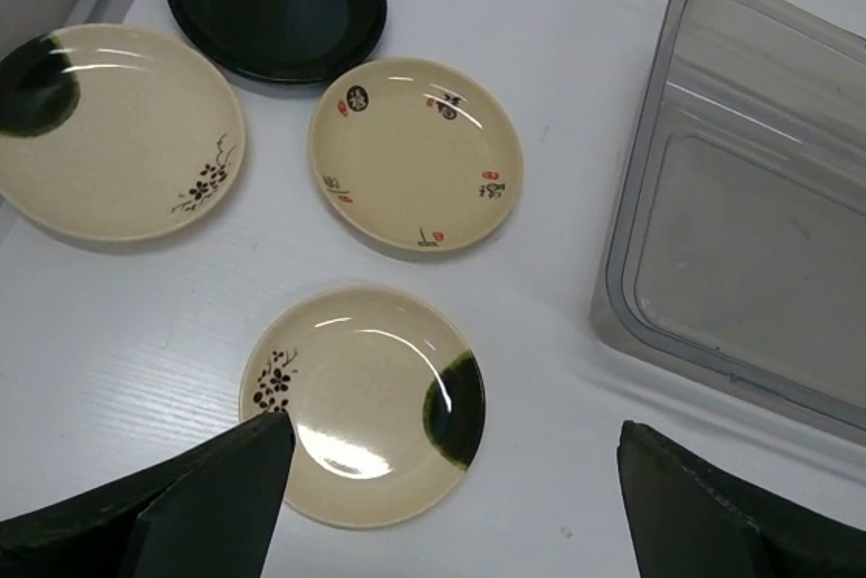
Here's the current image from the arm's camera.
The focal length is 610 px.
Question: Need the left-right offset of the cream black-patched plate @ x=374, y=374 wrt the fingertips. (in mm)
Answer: 62 mm to the left.

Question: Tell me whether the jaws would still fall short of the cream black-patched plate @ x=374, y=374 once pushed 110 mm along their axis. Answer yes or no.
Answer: Yes.

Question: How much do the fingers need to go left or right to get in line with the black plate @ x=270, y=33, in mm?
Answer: 143 mm to the left.

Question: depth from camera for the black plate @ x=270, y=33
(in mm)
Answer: Approx. 427 mm.

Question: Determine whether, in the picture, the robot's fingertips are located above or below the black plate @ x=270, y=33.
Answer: Below.

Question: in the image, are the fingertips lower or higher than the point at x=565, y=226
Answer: Lower.

